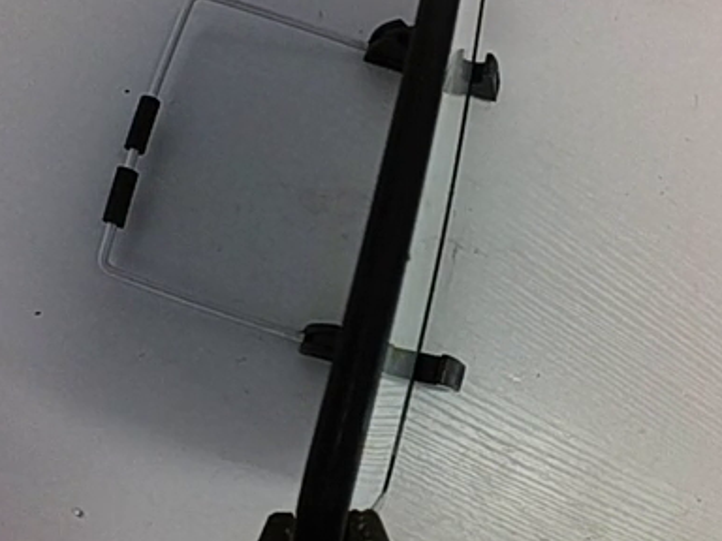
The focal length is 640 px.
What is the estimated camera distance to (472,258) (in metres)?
0.31

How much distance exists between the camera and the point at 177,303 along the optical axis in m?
0.28

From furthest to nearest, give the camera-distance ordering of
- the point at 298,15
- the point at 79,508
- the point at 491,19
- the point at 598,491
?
the point at 491,19
the point at 298,15
the point at 598,491
the point at 79,508

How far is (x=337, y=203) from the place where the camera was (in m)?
0.31

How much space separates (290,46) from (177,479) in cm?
22.4

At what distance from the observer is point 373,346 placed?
2.83 inches

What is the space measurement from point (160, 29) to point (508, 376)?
0.25 m

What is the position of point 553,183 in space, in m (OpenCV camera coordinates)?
(0.104, -0.046, 0.333)

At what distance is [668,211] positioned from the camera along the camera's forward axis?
0.34 m

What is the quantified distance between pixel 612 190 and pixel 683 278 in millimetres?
67

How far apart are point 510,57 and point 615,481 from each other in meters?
0.24

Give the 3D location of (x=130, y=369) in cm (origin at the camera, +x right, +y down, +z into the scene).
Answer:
(-10.2, 4.5, 27.1)

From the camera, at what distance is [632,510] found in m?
0.30

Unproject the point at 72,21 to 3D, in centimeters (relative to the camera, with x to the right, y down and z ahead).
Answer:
(-15.6, -13.3, 30.3)

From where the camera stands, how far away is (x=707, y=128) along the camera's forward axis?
14.46 inches

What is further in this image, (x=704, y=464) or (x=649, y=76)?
(x=649, y=76)

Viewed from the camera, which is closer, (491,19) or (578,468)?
(578,468)

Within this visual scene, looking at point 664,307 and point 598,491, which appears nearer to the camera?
point 598,491

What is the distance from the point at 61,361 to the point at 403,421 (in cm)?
15.7

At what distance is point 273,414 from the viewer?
0.28m

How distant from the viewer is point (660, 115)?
361 millimetres

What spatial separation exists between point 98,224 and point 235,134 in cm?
8.0

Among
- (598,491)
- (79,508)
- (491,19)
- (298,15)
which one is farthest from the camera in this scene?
(491,19)
